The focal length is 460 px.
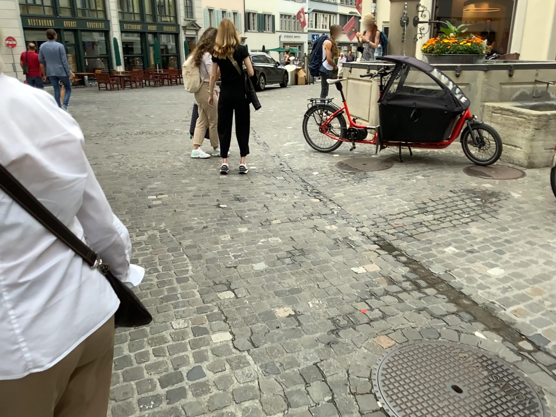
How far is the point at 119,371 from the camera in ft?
7.03

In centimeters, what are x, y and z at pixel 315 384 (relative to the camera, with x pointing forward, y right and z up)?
(206, 19, -78)

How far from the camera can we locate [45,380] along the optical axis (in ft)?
2.96

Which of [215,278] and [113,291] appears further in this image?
[215,278]

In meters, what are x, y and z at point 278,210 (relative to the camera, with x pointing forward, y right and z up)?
(4.29, 0.04, -0.02)

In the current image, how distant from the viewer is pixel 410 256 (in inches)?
131

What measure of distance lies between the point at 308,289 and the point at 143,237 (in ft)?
4.93

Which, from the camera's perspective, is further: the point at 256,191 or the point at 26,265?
the point at 256,191

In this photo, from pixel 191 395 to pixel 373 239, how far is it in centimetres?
208

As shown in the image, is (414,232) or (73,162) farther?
(414,232)

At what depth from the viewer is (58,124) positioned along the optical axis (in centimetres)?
90

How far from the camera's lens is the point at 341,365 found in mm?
2186

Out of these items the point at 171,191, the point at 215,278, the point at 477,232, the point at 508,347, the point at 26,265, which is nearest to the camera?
the point at 26,265

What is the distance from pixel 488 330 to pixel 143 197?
3370 millimetres

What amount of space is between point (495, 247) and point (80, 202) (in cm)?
320

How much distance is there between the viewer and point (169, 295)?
281cm

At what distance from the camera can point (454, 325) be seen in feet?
8.21

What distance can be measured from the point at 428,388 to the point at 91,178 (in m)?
1.73

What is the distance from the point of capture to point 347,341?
7.78 ft

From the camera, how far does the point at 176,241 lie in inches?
142

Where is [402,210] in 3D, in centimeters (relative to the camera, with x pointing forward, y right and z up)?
(418, 116, -2)

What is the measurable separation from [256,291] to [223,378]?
0.81 m

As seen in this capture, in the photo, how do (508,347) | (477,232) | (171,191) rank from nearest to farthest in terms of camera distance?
(508,347), (477,232), (171,191)
